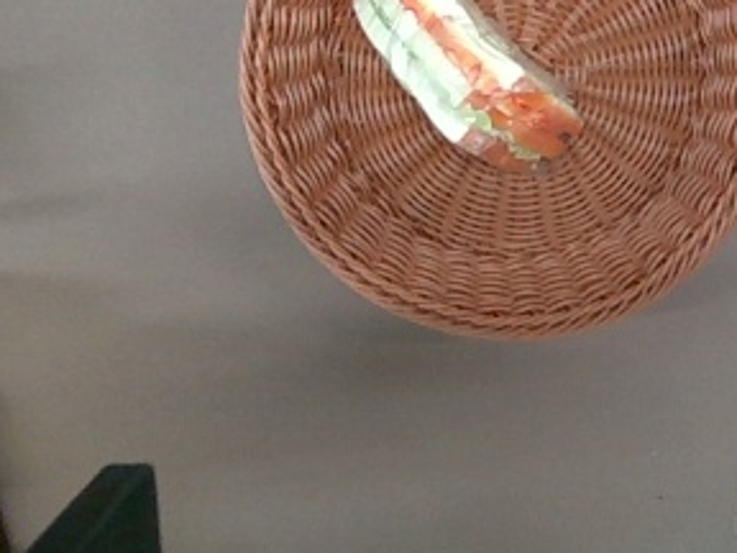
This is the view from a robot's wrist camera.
Input: how far away is the spot at (136, 37) from the camera in this shot
Give it in inches. Answer in JSON.
Output: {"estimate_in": 23.9}
Input: i need the depth for the spot at (502, 433)
Give it in inches. Answer in JSON.
Output: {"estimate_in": 25.6}
Input: Can you estimate how far the spot at (625, 126) is from the spot at (136, 37)? Give it in inches. Answer in JSON.
Output: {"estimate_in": 11.6}
Input: the depth at the spot at (625, 126)? Give it in inches. Answer in JSON.
Output: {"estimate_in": 22.1}
